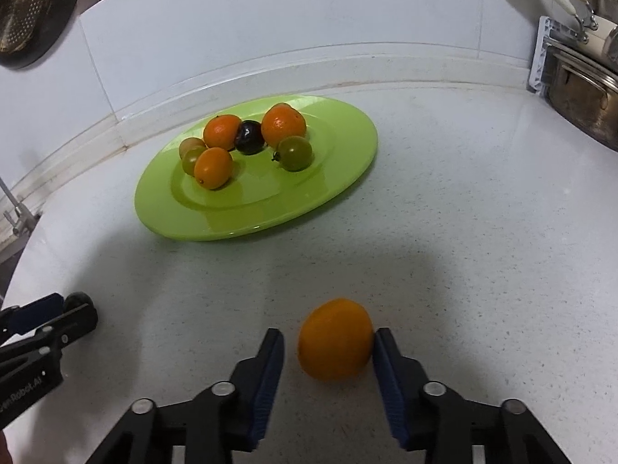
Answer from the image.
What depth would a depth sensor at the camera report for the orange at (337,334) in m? Looks like 0.105 m.
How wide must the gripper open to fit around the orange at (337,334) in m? It's about 0.030 m across.
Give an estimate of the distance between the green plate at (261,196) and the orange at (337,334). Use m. The distance is about 0.129 m.
